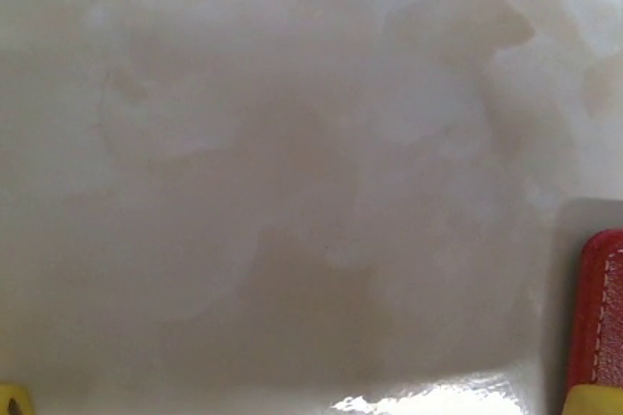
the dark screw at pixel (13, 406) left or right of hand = left
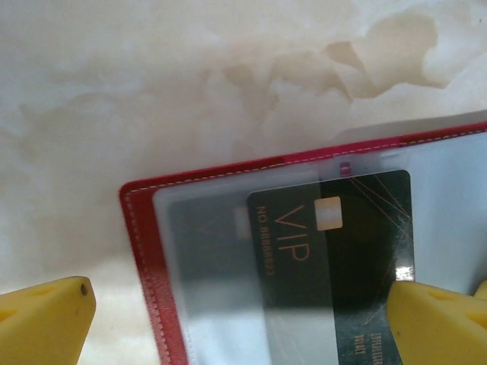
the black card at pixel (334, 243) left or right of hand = right
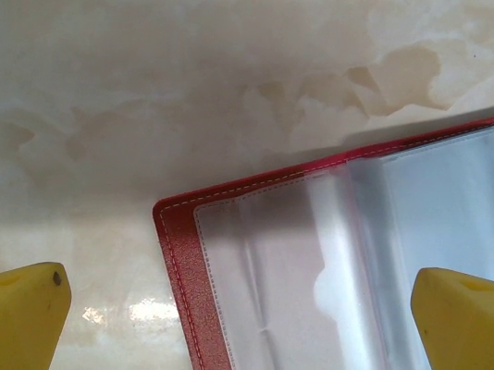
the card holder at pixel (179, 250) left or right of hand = left
